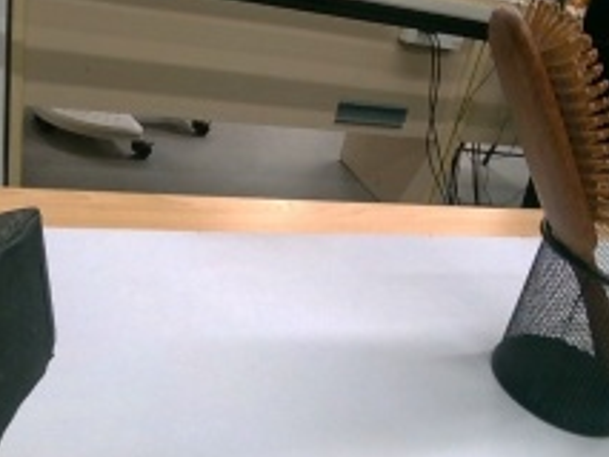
Okay, how far behind the brush at (564, 121) does the wooden desk at (247, 35) sit (millimeters)?
Answer:
1161 mm
What's the distance to the cup at (573, 344) from the camera position (millimeters)?
Answer:
337 mm
So how far away from us is the spot at pixel (550, 298) in this picture (millimeters)?
Answer:
343 mm
How far from the camera would you say the spot at pixel (530, 364) is (millimeters)?
Answer:
358 mm
Checking: how far is the spot at pixel (518, 187) from my camera right now (millimeters)?
Answer:
2145 mm
Camera-to-spot at pixel (393, 427) range (millimeters)?
Answer:
327 mm
Distance from the spot at pixel (518, 187) to the cup at (573, 344) (millimeters)?
Answer:
1913 mm
What's the camera depth reading for the spot at pixel (607, 361) (millimeters)?
Answer:
334 mm
